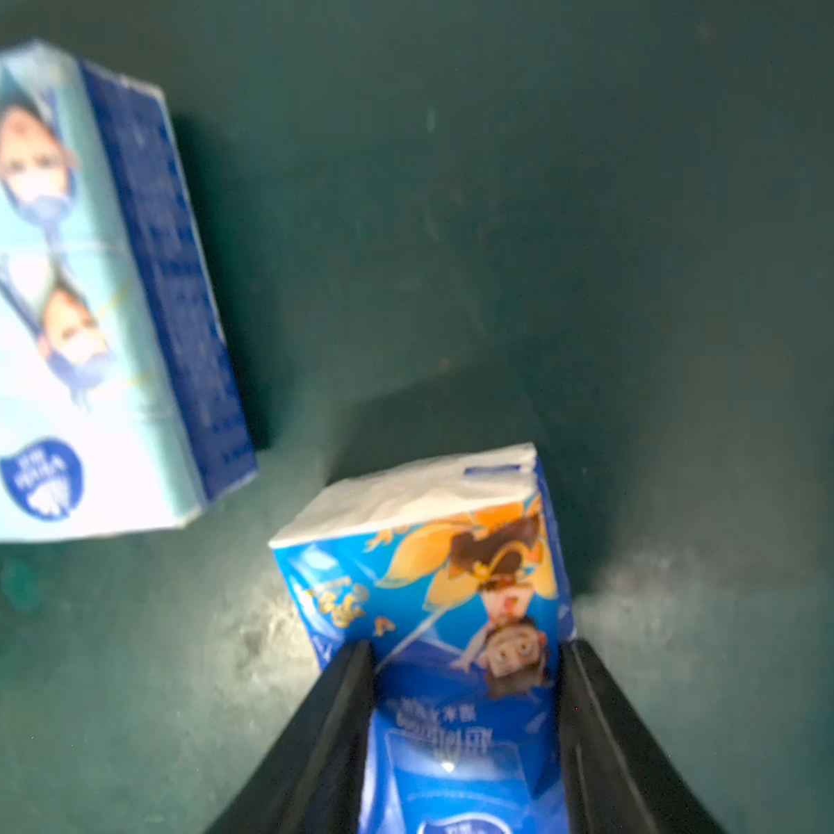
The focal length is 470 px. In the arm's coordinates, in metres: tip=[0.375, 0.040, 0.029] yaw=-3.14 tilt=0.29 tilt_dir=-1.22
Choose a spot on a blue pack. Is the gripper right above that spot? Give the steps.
Blue pack: pixel (422, 570)
Where the gripper would land: (444, 679)
Offset right in the picture ≈ -0.003 m
Offset up in the picture ≈ 0.029 m
Picture right, in the arm's axes = (cos(yaw), sin(yaw)) = (cos(-3.14), sin(-3.14)) = (-1.000, -0.002)
Picture up, in the arm's axes = (-sin(yaw), cos(yaw)) = (0.002, -1.000)
Move = offset right × picture right + offset up × picture up = -0.003 × (-1.000, -0.002) + 0.029 × (0.002, -1.000) = (0.003, -0.029) m
Target = tip + move = (0.375, 0.040) + (0.003, -0.029) = (0.378, 0.011) m
Length of the move = √(0.003² + (-0.029)²) = 0.029 m
Lined up (within 0.02 m)? 0.029 ≥ 0.02, so no
